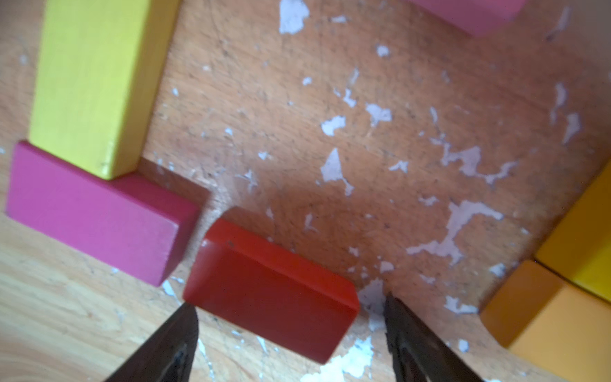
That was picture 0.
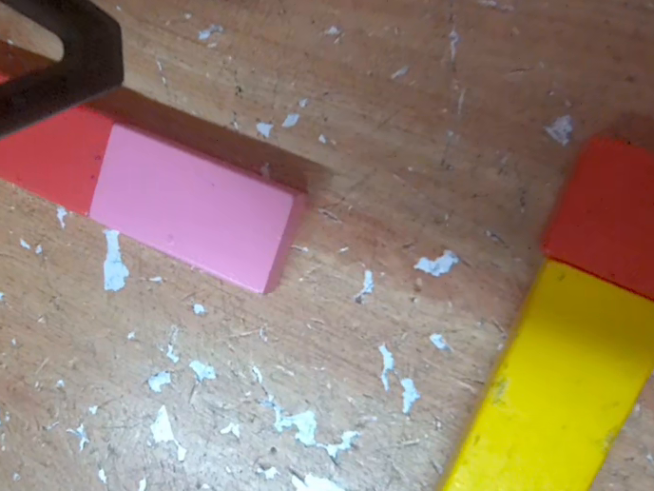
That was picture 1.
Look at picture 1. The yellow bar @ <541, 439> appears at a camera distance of 17cm.
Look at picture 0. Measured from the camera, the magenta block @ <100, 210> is 8cm away.
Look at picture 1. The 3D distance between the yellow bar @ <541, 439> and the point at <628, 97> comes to 8cm.
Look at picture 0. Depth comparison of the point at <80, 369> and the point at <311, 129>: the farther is the point at <80, 369>.
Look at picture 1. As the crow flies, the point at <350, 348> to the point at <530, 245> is 6cm.
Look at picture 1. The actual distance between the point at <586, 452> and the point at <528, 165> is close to 7cm.
